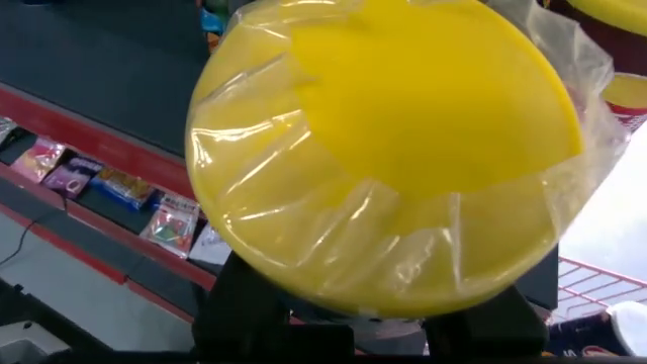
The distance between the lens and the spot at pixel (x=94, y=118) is 367 mm.
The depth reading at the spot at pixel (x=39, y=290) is 1119 mm.
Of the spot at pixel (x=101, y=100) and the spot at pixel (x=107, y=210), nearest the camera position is the spot at pixel (x=101, y=100).
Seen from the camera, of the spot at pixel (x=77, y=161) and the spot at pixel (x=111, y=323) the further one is the spot at pixel (x=111, y=323).
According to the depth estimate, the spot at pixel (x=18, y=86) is 402 mm from the camera.
